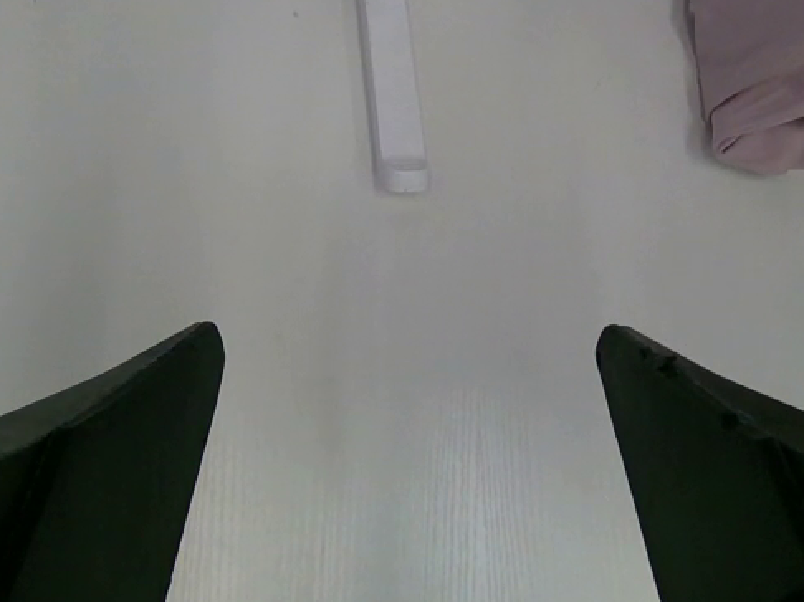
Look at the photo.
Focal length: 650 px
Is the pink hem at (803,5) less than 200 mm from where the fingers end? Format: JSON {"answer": false}
